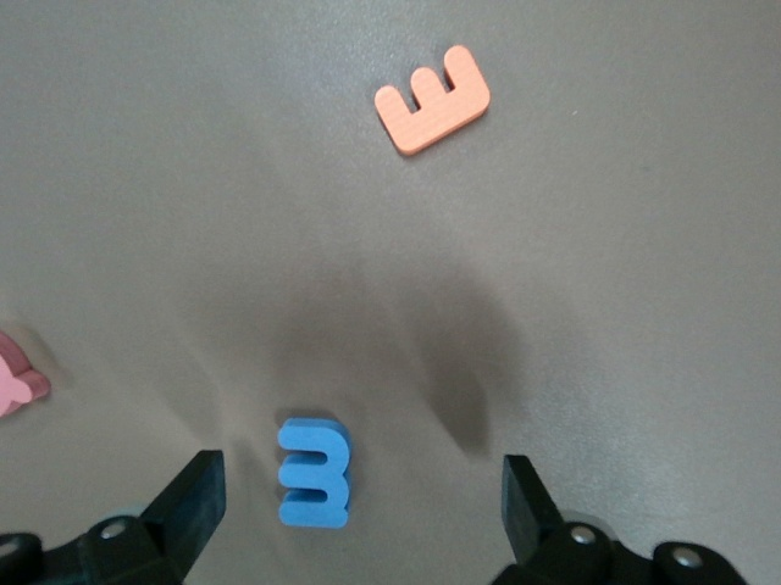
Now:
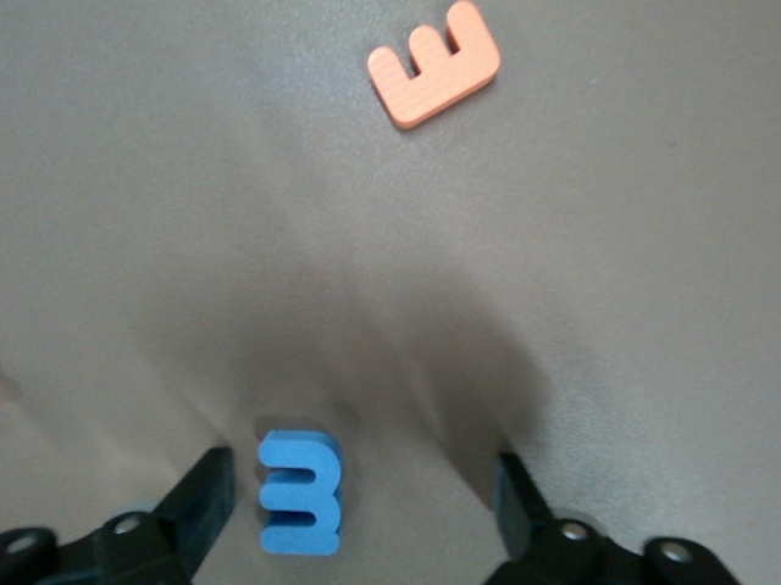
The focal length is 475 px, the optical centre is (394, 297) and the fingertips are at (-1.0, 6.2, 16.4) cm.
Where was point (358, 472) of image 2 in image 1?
[364, 455]
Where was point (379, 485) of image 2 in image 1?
[384, 467]
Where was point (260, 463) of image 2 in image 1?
[279, 446]
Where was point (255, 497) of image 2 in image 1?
[274, 476]
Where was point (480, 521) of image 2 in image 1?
[473, 501]
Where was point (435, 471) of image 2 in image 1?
[434, 455]
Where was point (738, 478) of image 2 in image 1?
[706, 467]
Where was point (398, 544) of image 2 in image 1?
[400, 520]
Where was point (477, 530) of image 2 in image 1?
[470, 510]
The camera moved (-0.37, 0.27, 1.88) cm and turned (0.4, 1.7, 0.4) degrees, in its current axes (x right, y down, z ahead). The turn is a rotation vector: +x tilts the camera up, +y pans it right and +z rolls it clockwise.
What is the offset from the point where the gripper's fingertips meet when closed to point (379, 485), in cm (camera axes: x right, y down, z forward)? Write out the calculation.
In image 1: (384, 467)
Lens distortion: small
Corrected for the turn = (384, 467) rotated by (-0.4, -1.7, -0.4) degrees = (371, 471)
Disparity in y = 471 - 485 = -14 px
Pixels from centre = 471 - 297 = 174 px
Depth = (focal length · move down - pixels from centre · move ahead) / disparity = (475 · 0.27 - 174 · 1.88) / (-14) = (128.25 - 327.12) / (-14) = -198.87 / (-14) = 14.2 cm
Right of the camera = (x - centre x) · depth / focal length = (379 - 394) · 14.2 / 475 = -0.4 cm
Down from the camera = (y - centre y) · depth / focal length = (485 - 297) · 14.2 / 475 = 5.6 cm
From the fingertips = (right, down, depth) - fingertips = (-0.4, 5.6, 14.2) - (-1.0, 6.2, 16.4) = (0.6, -0.6, -2.2) cm
Between the fingers? yes
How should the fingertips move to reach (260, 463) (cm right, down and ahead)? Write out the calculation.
In image 1: (279, 446)
Lens distortion: small, but the point shifts too little to triangulate reliably
Depth by eye ≈ 14.6 cm
Right of the camera = (x - centre x) · depth / focal length = (260 - 394) · 14.6 / 475 = -4.1 cm
Down from the camera = (y - centre y) · depth / focal length = (463 - 297) · 14.6 / 475 = 5.1 cm
From the fingertips = (right, down, depth) - fingertips = (-4.1, 5.1, 14.6) - (-1.0, 6.2, 16.4) = (-3.1, -1.1, -1.8) cm
Between the fingers? maybe
